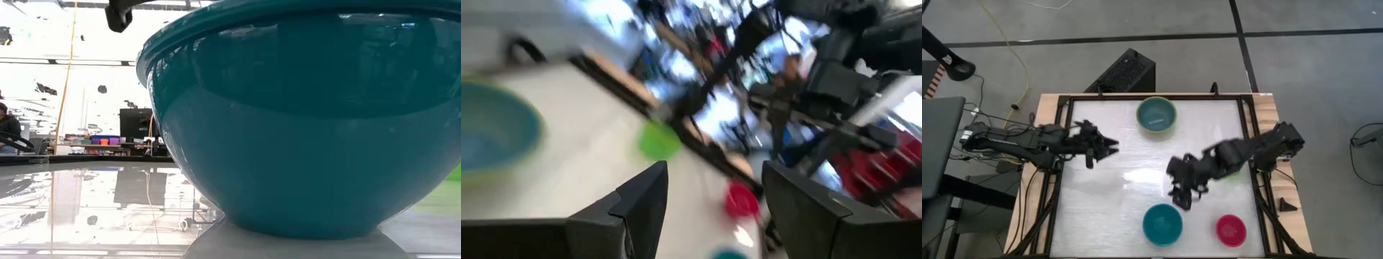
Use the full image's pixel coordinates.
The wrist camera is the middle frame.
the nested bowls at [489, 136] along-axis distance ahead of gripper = 23.3cm
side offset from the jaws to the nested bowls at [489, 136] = 32.4cm left
